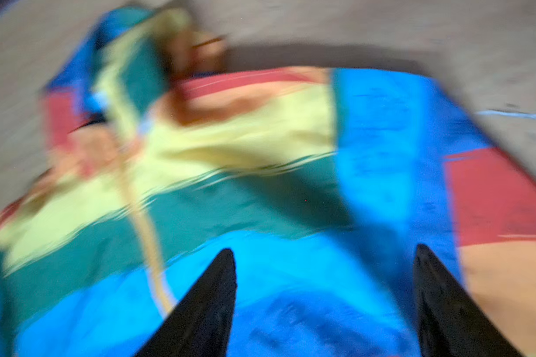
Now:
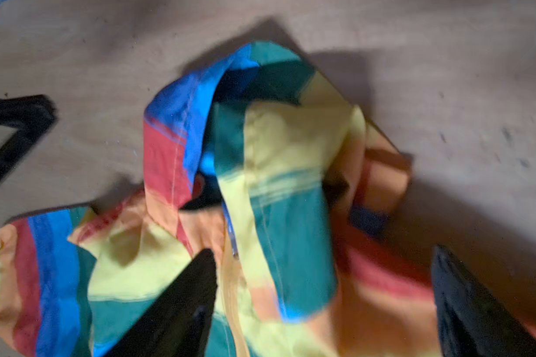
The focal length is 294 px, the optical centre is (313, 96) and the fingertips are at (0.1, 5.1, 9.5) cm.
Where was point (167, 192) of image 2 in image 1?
[67, 141]
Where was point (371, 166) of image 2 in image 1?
[197, 50]
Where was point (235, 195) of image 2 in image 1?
[110, 83]
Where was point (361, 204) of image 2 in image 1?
[197, 71]
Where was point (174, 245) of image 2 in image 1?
[78, 181]
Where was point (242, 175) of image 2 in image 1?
[112, 68]
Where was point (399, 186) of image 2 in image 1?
[214, 51]
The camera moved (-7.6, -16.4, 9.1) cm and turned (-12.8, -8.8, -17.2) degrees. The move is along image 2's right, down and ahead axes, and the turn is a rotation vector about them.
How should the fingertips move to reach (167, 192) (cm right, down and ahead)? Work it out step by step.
In image 1: (67, 141)
Lens distortion: small
Corrected for the turn = (67, 141) rotated by (12.8, 8.8, 17.2) degrees = (139, 13)
Disparity in y = 13 − 192 = -179 px
Pixels from centre = 13 − 96 = -83 px
Depth = (focal length × move down − pixels from centre × move ahead) ÷ disparity = (294 × (-16.4) − (-83) × 9.1) ÷ (-179) = (-4821.6 − (-755.3)) ÷ (-179) = -4066.3 ÷ (-179) = 22.7 cm
Right of the camera ≈ -11.3 cm
Down from the camera ≈ 7.0 cm
Offset = (right, down, depth) − fingertips = (-11.3, 7.0, 22.7) − (0.1, 5.1, 9.5) = (-11.4, 1.9, 13.2) cm
Is that point where the fingertips would close? no
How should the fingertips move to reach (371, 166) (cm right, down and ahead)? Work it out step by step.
In image 1: (197, 50)
Lens distortion: small
Corrected for the turn = (197, 50) rotated by (12.8, 8.8, 17.2) degrees = (269, -44)
Disparity in y = -44 − 166 = -210 px
Pixels from centre = -44 − 96 = -140 px
Depth = (focal length × move down − pixels from centre × move ahead) ÷ disparity = (294 × (-16.4) − (-140) × 9.1) ÷ (-210) = (-4821.6 − (-1274)) ÷ (-210) = -3547.6 ÷ (-210) = 16.9 cm
Right of the camera ≈ 3.4 cm
Down from the camera ≈ 3.8 cm
Offset = (right, down, depth) − fingertips = (3.4, 3.8, 16.9) − (0.1, 5.1, 9.5) = (3.3, -1.3, 7.4) cm
Is that point where the fingertips would close? no
